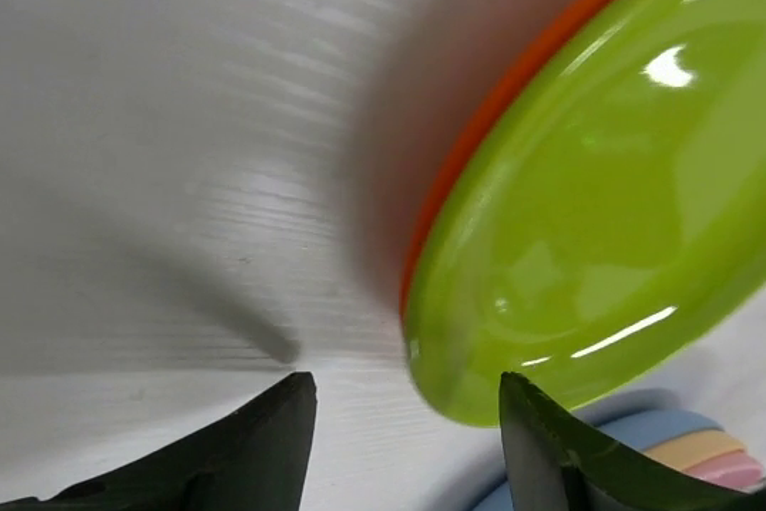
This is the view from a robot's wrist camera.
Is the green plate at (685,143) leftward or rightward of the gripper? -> right
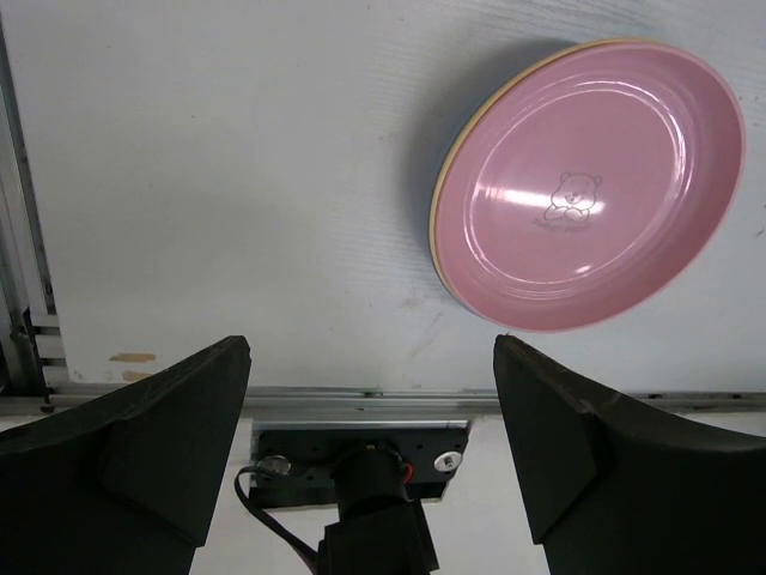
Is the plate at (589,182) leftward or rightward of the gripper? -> right
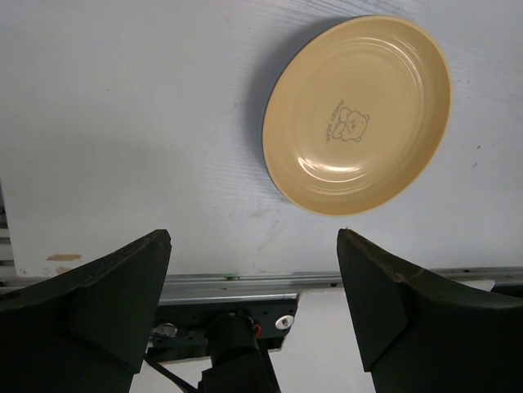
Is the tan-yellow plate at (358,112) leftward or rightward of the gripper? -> right
